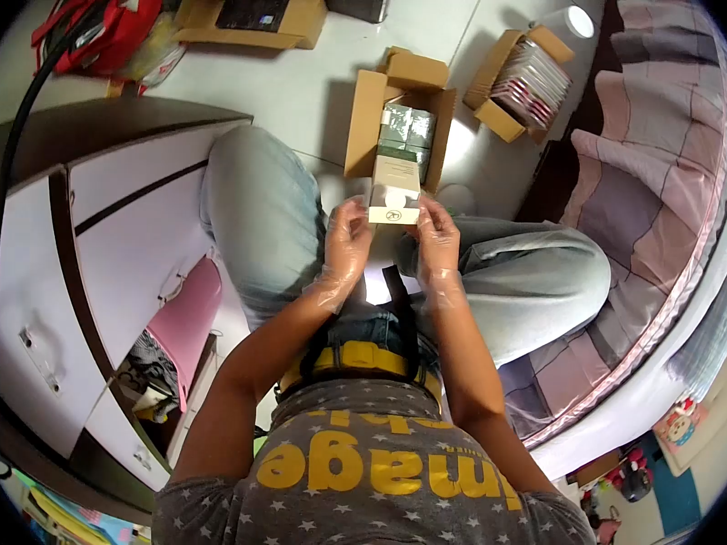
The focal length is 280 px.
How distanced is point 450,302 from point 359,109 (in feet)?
1.14

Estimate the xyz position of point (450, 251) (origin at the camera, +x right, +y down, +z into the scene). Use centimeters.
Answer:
(12.0, -2.8, 36.8)

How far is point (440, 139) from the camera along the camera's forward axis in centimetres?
42.5

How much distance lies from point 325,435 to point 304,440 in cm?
1.8

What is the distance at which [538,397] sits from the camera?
371mm

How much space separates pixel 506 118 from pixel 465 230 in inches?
9.76

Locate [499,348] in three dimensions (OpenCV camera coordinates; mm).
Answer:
(206, 116, 376)

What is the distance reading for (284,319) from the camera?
0.37m

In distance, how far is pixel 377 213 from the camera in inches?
14.42

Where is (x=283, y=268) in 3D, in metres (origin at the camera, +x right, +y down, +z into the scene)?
(-0.117, -0.006, 0.396)

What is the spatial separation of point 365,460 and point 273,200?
33.9 cm

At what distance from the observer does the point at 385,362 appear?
375mm

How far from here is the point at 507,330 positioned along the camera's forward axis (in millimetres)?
363

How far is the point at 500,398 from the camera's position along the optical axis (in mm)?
327

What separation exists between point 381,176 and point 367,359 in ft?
0.86

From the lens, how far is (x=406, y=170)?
41.5cm

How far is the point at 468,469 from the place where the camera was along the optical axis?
0.17m
